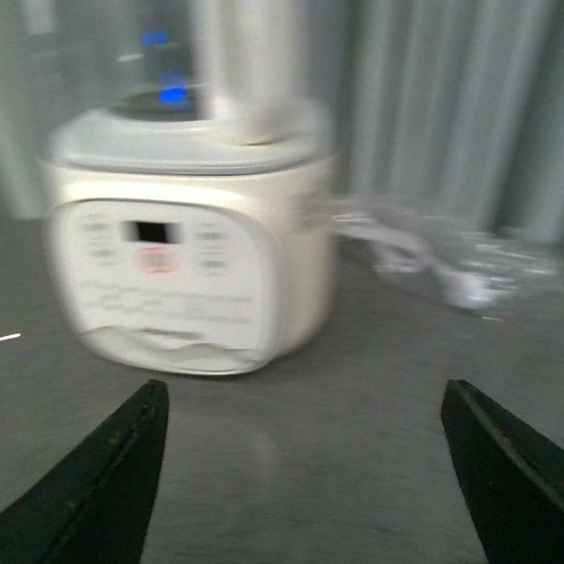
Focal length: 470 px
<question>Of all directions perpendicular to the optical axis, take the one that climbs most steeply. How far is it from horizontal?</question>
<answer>Approximately 57°</answer>
